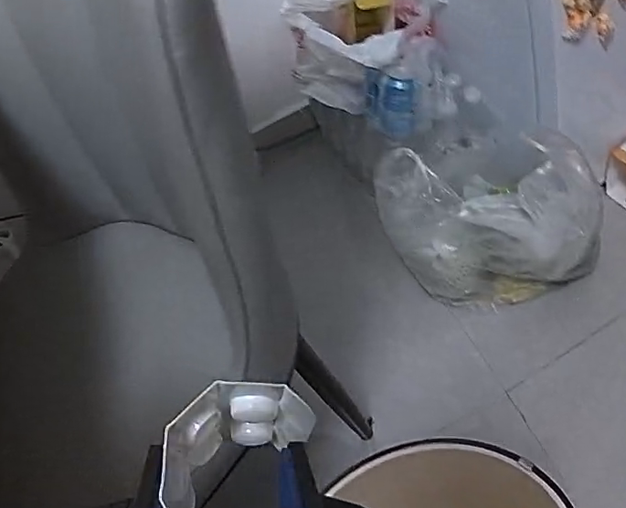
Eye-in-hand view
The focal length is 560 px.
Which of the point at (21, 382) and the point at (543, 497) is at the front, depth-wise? The point at (543, 497), by the look of it.
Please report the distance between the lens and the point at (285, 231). Its depth is about 46.7 in.
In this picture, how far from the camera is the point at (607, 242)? It's roughly 37.5 in from the lens.
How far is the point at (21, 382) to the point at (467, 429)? 25.2 in or so.
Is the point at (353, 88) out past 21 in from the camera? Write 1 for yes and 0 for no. 1
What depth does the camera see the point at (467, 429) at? That's 32.3 in.
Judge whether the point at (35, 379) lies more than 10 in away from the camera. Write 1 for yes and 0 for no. 1
